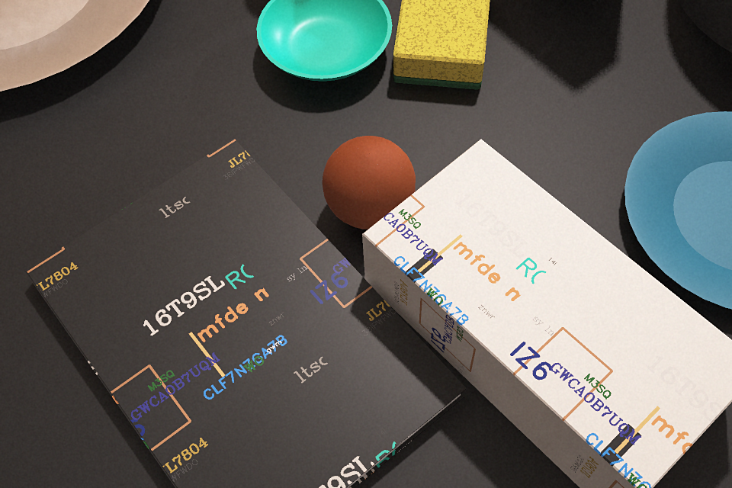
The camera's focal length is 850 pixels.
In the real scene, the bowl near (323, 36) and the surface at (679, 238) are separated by 11in, point to point.
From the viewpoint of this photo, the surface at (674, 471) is 18in away.
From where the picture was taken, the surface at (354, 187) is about 19in away.
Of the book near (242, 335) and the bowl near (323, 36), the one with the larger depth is the bowl.
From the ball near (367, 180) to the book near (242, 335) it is 4in.
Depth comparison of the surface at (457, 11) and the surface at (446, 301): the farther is the surface at (457, 11).
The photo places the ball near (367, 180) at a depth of 19in.
